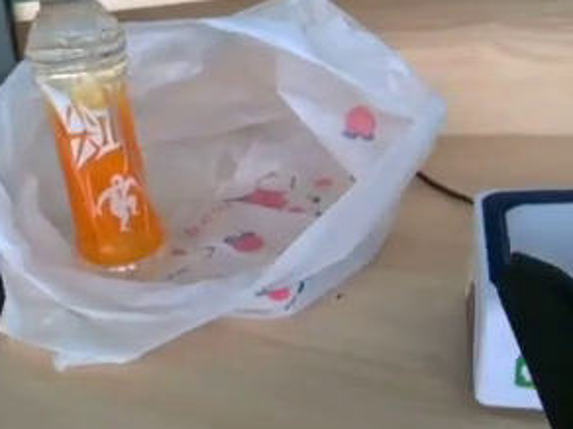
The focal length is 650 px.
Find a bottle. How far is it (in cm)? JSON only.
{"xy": [75, 51], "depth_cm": 40.7}
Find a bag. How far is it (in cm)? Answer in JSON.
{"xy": [261, 194], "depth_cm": 58.8}
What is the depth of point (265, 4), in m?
0.504
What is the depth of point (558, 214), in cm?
33.6
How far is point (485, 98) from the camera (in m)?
0.622
